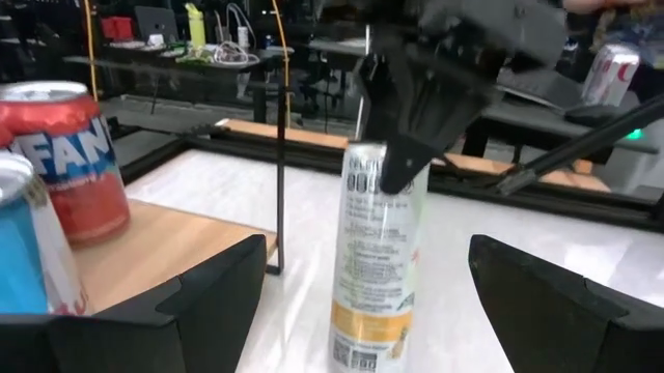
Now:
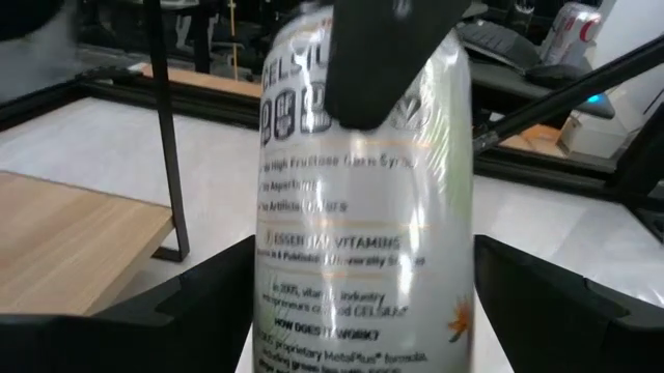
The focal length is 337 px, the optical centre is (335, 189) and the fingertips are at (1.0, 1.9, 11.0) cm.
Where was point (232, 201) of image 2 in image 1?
[310, 230]
